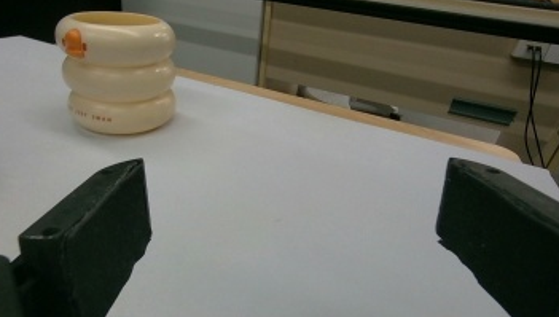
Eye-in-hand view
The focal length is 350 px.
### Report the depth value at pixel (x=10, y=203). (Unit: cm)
roughly 22.0 cm

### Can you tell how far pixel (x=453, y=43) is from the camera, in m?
roughly 1.249 m

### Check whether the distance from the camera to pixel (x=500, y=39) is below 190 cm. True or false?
true

